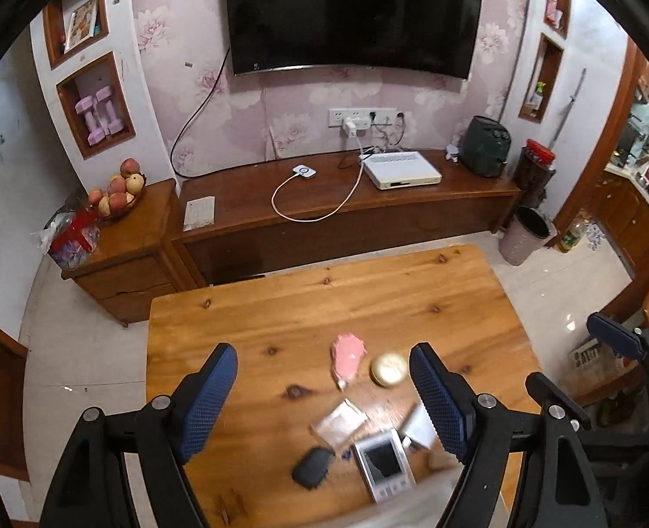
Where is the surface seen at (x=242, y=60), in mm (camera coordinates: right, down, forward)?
(-291, -736, 730)

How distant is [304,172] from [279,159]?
198 millimetres

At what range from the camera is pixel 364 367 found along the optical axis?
356 mm

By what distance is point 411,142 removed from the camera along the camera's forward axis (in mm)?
1289

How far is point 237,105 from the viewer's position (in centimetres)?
92.5

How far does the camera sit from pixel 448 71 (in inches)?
35.87

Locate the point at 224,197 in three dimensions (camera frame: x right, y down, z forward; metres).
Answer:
(-0.409, -0.277, 1.030)

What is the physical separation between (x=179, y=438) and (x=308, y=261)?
1.171 metres

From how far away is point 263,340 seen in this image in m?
0.377

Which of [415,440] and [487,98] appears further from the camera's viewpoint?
[487,98]

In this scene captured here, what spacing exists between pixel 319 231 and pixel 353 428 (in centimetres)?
86.1

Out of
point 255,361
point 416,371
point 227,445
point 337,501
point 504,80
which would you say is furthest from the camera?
point 504,80

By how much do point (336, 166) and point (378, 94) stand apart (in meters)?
0.405

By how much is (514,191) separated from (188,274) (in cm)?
169.2

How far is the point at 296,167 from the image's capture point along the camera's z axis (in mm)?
1128

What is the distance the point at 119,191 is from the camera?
74.4cm

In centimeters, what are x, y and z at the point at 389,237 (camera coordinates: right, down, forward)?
(30.9, -12.7, 124.5)

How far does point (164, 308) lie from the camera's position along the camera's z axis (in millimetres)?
398

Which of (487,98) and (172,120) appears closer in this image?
(172,120)

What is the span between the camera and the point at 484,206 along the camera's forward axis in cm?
124.6

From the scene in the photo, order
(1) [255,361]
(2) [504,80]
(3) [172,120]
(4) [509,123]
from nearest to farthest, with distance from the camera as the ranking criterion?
(1) [255,361] < (3) [172,120] < (2) [504,80] < (4) [509,123]

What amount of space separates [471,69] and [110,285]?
192.2 centimetres

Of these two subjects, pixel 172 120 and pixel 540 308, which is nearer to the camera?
pixel 172 120
